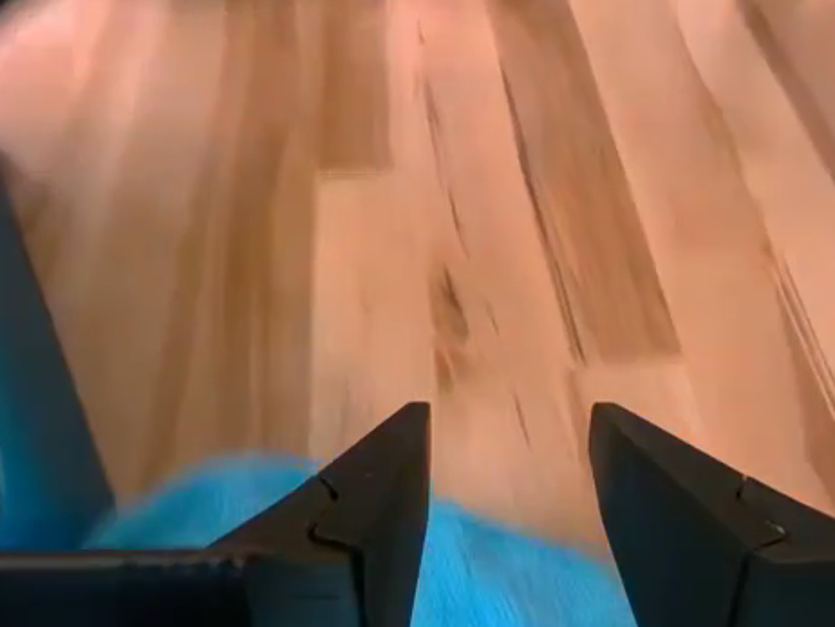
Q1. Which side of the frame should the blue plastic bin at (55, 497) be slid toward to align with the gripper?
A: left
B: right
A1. B

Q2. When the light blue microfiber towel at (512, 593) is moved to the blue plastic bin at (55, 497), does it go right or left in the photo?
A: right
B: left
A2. B

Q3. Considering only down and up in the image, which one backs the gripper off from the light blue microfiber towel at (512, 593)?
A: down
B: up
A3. B

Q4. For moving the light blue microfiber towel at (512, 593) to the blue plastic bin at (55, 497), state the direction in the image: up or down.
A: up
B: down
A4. A

